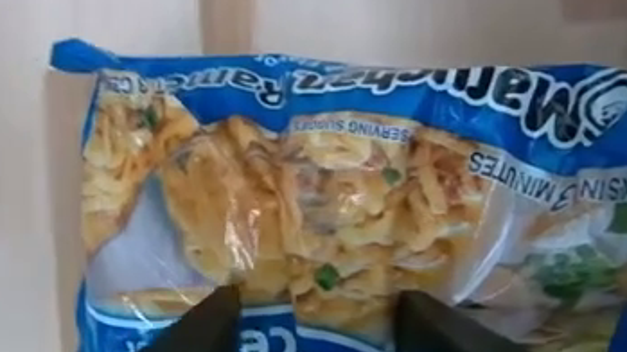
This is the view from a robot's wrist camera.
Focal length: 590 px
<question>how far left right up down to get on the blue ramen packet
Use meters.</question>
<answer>0.030 to the right; 0.027 up</answer>
